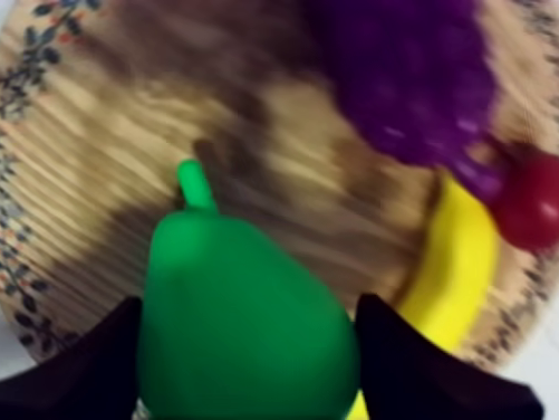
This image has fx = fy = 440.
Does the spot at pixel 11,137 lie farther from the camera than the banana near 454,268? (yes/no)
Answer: No
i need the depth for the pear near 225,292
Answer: Roughly 11.0 cm
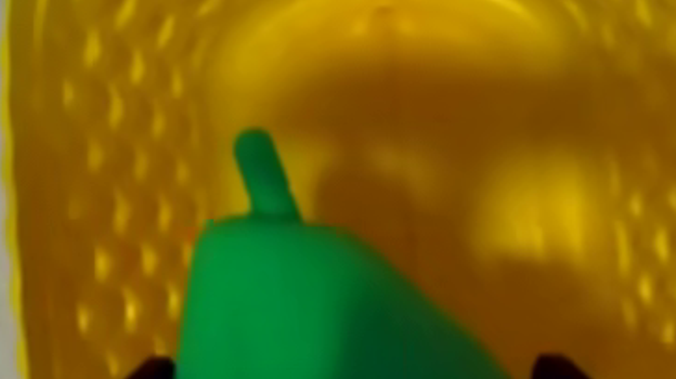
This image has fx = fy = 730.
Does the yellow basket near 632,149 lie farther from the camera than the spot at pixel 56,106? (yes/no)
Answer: Yes
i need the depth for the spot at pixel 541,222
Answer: Roughly 23.4 cm
